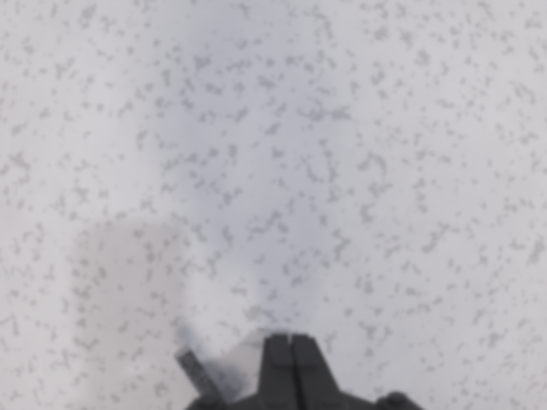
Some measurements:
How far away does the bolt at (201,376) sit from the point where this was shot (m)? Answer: 0.145 meters.
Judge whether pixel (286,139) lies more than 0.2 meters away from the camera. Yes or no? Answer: No.
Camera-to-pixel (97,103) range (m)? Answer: 0.151 meters.
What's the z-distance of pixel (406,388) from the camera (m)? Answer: 0.159 meters.
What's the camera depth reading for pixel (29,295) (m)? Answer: 0.154 meters.
